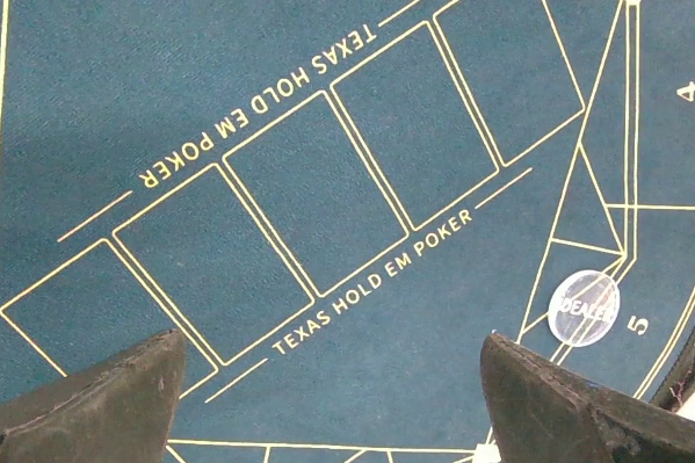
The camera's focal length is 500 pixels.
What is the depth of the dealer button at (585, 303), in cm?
31.5
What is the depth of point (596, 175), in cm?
29.8
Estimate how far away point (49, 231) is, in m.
0.228
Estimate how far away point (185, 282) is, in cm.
25.0
